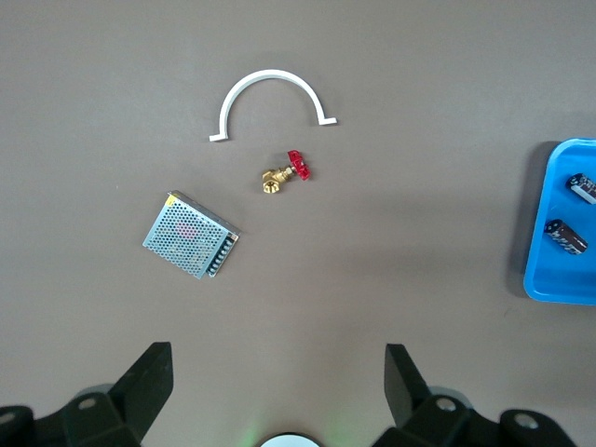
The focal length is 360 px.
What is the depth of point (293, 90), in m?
0.567
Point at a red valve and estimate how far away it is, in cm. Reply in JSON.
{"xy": [301, 167], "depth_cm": 54.9}
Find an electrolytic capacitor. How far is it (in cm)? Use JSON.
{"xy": [562, 233], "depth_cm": 57.2}
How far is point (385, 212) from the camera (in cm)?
60.2
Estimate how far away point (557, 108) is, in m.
0.561
